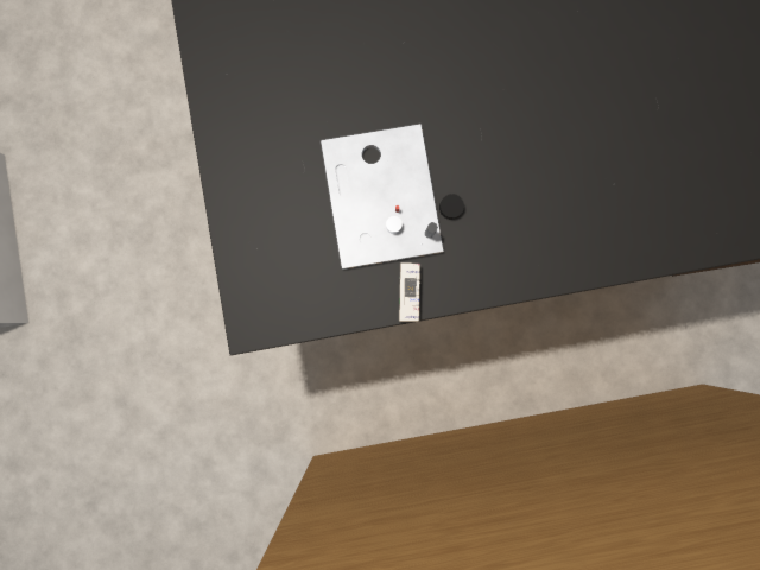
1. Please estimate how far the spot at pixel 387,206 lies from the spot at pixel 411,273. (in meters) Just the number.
0.110
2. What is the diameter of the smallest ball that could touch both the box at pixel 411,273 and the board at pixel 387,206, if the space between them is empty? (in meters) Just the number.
0.008
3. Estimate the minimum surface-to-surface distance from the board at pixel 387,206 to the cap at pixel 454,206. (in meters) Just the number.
0.007
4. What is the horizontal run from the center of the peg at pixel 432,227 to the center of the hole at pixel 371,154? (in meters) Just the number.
0.149
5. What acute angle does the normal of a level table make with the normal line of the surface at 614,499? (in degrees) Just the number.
90
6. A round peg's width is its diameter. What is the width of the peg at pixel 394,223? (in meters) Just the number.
0.023
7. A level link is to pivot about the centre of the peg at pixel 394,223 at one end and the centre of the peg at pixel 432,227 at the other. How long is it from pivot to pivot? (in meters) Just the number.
0.054
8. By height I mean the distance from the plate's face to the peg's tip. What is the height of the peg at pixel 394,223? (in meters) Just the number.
0.025
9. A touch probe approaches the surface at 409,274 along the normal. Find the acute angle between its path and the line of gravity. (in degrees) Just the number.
0
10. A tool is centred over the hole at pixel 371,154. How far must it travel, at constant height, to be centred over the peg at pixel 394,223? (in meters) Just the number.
0.116
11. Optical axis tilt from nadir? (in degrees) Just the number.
4
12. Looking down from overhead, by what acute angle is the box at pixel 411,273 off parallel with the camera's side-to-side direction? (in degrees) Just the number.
89
